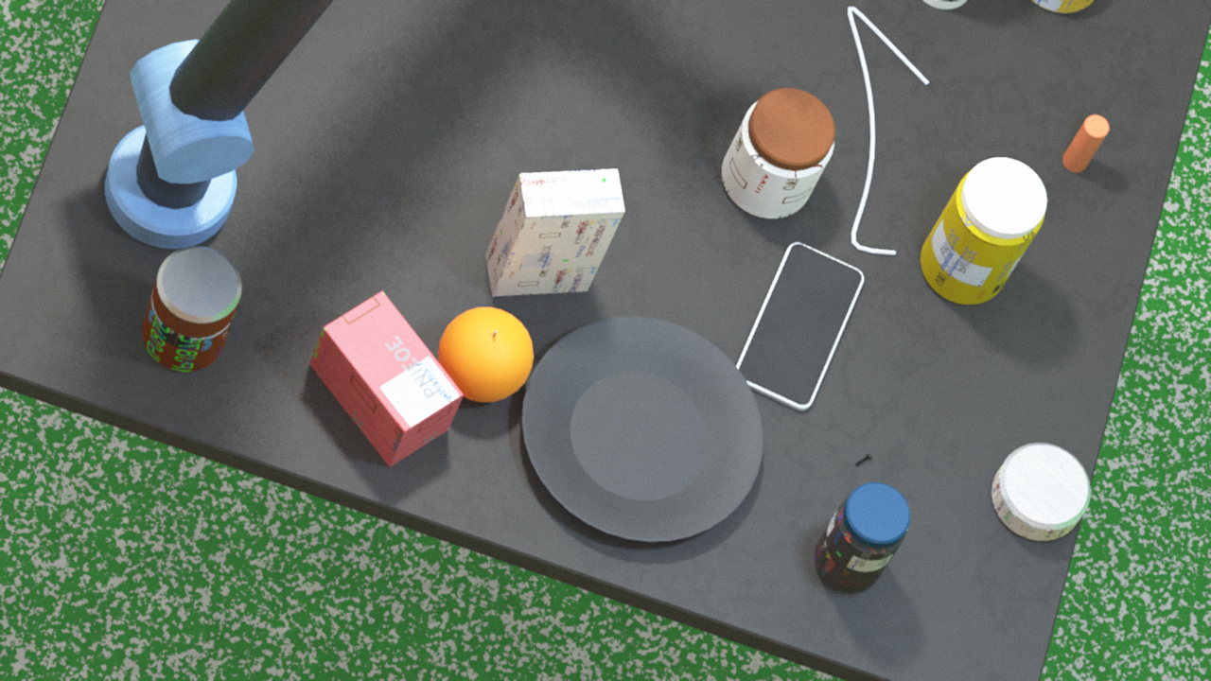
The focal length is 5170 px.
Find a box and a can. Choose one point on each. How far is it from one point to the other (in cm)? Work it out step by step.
Box: at (386, 378), depth ≈ 451.2 cm
Can: at (191, 308), depth ≈ 446.5 cm
Gap in the image plane ≈ 17.7 cm
Depth gap = 451.2 − 446.5 = 4.7 cm
Total distance = √(gap in the image plane² + depth gap²) = √(17.7² + 4.7²) = 18.3 cm
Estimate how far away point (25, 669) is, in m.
5.247
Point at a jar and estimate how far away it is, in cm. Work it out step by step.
Location: (984, 231)
Edge pixels: (945, 207), (1023, 254)
Size in the image = √((1023 − 945)² + (254 − 207)²) = 91 px
Physical size ≈ 8.2 cm
Depth = focal length × physical size / size in the image = 5170 × 8.2 / 91 = 465.9 cm
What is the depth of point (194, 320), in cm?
446.4
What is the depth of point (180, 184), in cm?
454.4
